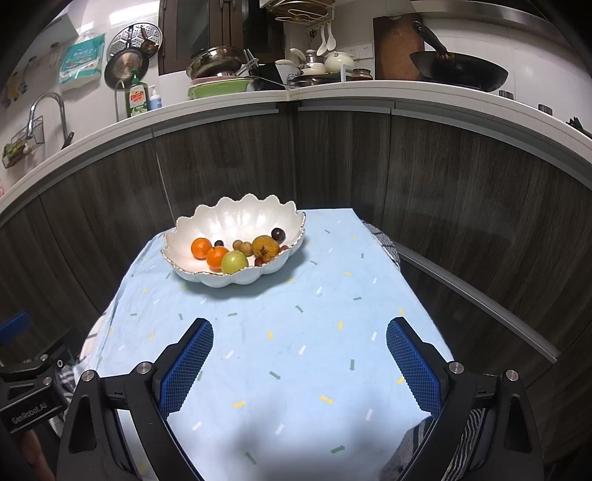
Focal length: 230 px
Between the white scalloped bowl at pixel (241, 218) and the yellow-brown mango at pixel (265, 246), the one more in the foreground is the yellow-brown mango.
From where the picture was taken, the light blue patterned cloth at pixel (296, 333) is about 30 cm away.
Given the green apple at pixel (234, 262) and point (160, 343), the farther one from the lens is the green apple at pixel (234, 262).
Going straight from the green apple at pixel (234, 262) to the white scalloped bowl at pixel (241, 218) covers 19 cm.
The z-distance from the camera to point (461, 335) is 44 cm.
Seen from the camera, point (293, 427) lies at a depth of 19 cm.
